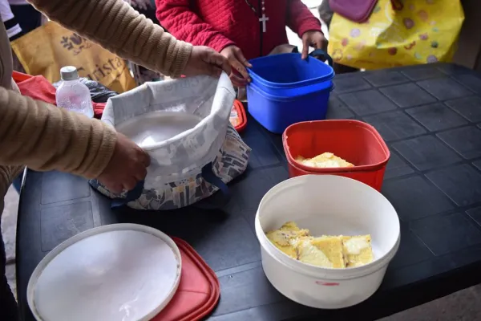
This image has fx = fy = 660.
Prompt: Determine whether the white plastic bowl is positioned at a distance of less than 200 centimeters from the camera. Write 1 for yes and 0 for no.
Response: 1

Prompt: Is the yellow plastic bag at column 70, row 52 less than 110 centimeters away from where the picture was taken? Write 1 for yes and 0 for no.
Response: 0

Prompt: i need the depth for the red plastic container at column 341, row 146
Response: About 122.4 centimeters.

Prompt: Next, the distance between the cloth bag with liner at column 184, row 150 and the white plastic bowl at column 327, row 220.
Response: It's about 26.6 centimeters.

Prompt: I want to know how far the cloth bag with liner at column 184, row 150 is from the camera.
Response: Around 105.7 centimeters.

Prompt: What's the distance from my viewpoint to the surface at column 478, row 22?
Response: 187.2 centimeters.

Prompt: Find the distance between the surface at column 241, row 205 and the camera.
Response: Around 113.7 centimeters.

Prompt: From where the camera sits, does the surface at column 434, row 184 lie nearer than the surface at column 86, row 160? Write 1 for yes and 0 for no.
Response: 0

